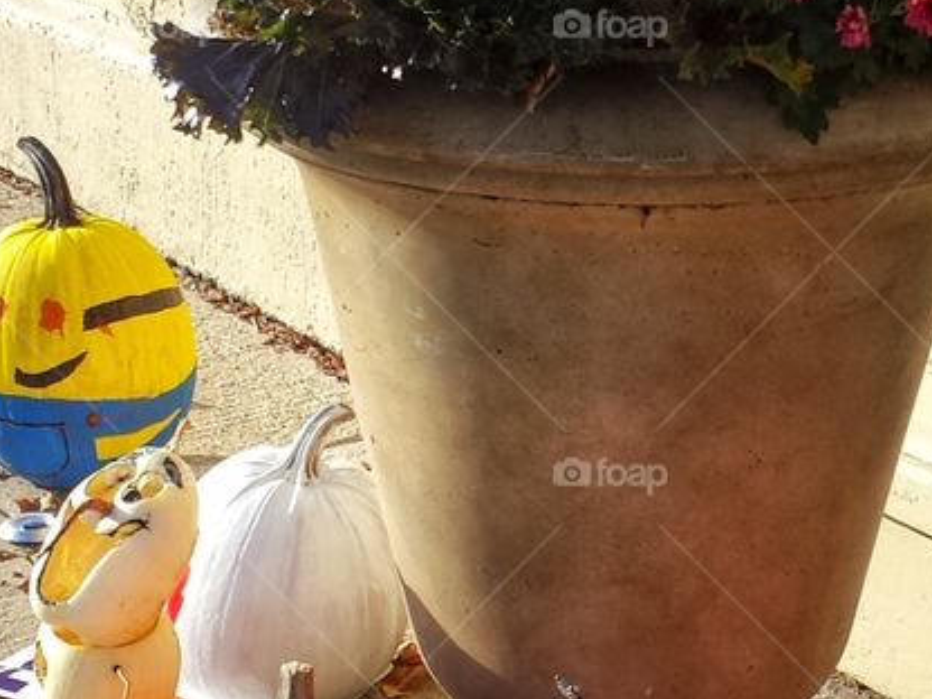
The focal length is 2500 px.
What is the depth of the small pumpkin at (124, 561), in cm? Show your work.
Edge pixels: (118, 459), (118, 648)
Actual span: about 21.9 cm
Apparent span = 648 - 459 = 189 px
Depth = focal length * actual span / apparent span = 2500 * 21.9 / 189 = 289.7 cm
